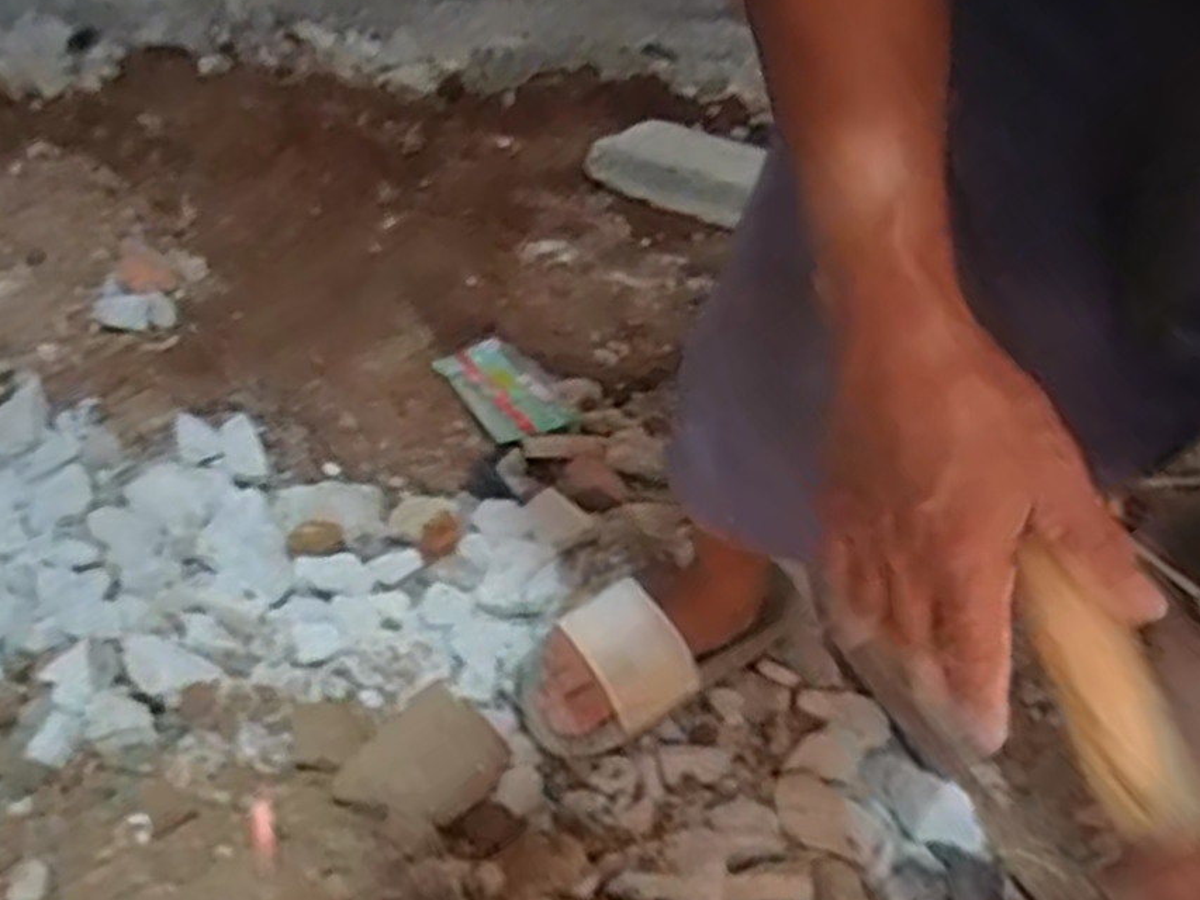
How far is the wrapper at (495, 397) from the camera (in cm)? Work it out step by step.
Opposite edges: (431, 364), (574, 421)
True span ≈ 17.8 cm
Span in pixels = √((574 - 431)² + (421 - 364)²) = 154 px
Focal length ≈ 1080 px
Distance = focal length × true span / span in pixels = 1080 × 17.8 / 154 = 124.8 cm
